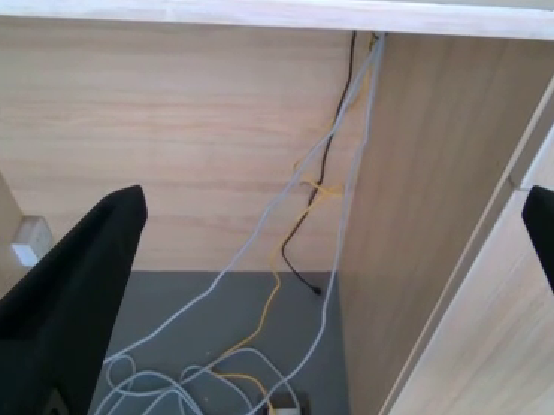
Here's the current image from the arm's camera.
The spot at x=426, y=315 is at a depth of 22.9 inches.
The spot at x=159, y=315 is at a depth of 47.8 inches.
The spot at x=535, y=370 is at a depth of 24.6 inches.
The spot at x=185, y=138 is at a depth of 38.8 inches.
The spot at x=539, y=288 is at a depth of 18.9 inches.
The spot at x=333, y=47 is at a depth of 32.8 inches.
